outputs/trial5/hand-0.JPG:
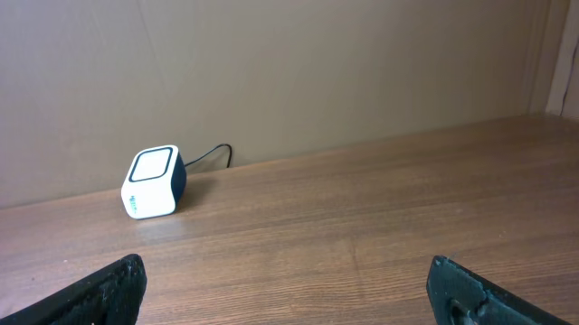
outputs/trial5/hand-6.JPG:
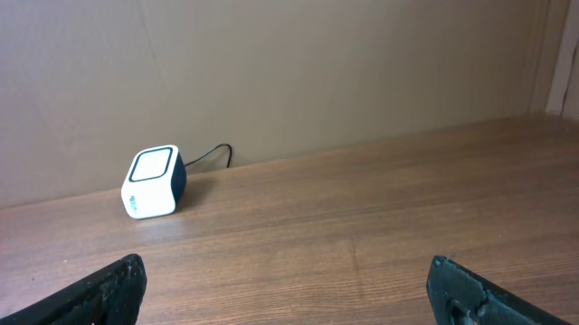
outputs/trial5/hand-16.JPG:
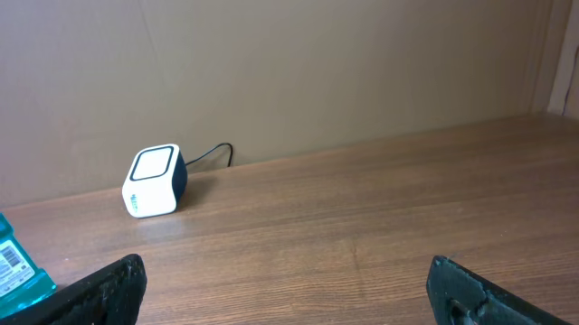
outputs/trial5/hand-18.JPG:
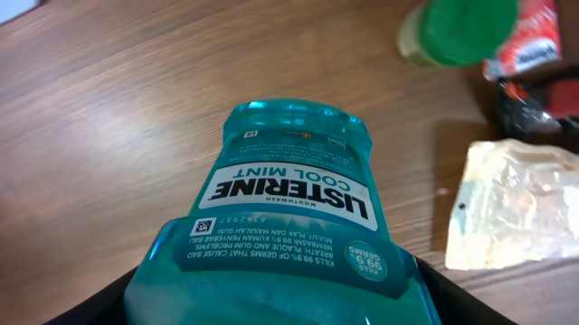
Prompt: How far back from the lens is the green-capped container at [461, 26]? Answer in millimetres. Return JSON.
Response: {"result_mm": 225}

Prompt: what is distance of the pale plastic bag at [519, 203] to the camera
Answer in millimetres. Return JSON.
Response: {"result_mm": 308}

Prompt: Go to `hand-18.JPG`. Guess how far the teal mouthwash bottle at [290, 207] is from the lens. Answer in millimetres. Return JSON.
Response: {"result_mm": 83}

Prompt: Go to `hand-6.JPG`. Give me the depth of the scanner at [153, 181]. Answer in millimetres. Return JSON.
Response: {"result_mm": 496}

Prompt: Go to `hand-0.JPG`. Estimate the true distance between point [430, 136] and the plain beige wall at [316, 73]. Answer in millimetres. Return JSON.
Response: {"result_mm": 269}

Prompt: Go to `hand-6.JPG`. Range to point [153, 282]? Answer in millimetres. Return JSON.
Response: {"result_mm": 366}

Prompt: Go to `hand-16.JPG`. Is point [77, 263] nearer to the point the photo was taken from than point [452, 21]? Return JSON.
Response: {"result": true}

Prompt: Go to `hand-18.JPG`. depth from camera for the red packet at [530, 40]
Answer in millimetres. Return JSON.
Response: {"result_mm": 266}

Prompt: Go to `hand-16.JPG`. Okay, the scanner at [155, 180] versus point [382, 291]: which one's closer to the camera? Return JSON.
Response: {"result": "point [382, 291]"}

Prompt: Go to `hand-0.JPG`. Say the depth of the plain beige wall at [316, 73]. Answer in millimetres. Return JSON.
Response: {"result_mm": 571}

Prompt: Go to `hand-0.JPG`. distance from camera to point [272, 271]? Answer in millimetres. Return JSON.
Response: {"result_mm": 347}

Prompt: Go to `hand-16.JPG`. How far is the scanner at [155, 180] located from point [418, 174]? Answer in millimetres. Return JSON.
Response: {"result_mm": 440}

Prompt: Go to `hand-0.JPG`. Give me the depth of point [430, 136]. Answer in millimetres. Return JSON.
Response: {"result_mm": 604}

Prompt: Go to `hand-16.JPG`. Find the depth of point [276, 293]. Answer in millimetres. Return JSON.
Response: {"result_mm": 317}

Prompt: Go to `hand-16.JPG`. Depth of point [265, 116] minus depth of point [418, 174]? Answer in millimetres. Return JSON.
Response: {"result_mm": 128}

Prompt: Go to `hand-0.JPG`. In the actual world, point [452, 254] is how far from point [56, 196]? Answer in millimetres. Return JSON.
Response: {"result_mm": 803}

